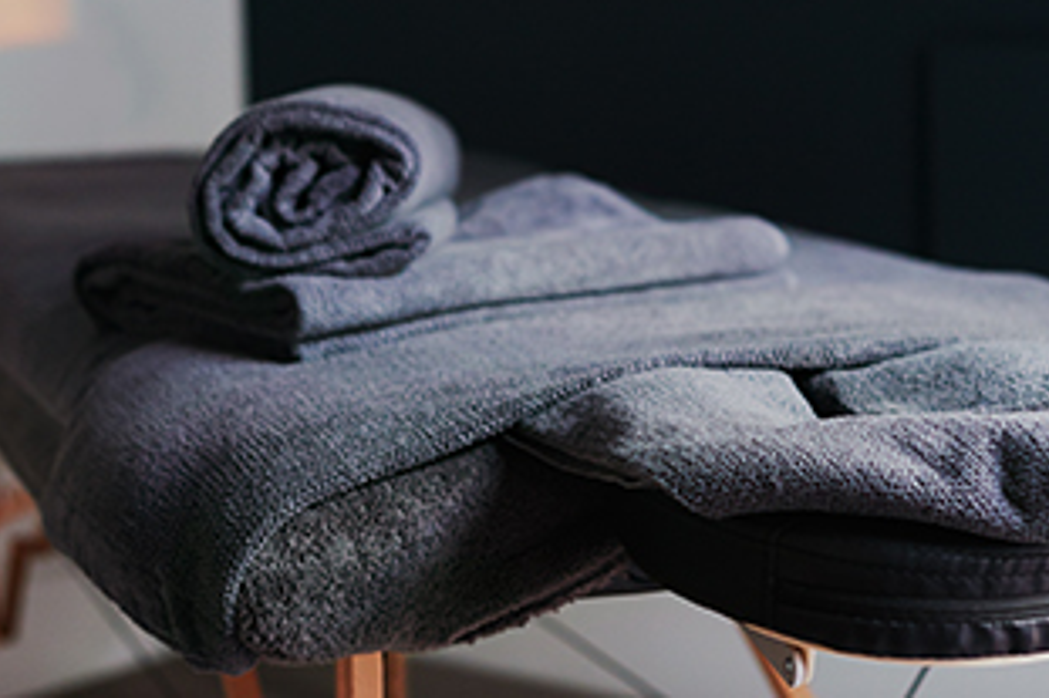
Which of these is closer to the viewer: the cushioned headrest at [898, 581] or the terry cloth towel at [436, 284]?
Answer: cushioned headrest
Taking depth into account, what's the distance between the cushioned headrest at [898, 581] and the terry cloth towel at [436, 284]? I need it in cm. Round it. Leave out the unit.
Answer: 45
